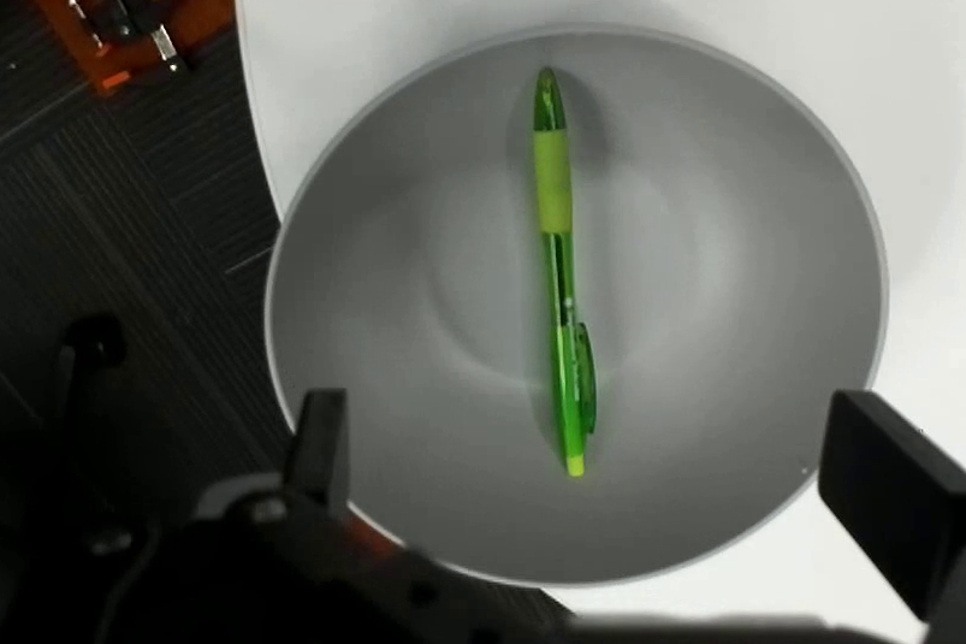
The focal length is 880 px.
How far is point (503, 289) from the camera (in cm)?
30.7
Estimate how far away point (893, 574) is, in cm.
13.7
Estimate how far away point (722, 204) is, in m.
0.28
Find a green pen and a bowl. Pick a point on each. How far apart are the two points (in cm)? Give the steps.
Green pen: pixel (573, 384), depth ≈ 30.0 cm
Bowl: pixel (728, 237), depth ≈ 28.7 cm
Difference across the image ≈ 6.8 cm
Depth difference = 30.0 - 28.7 = 1.3 cm
Total distance = √(difference across the image² + depth difference²) = √(6.8² + 1.3²) = 6.9 cm
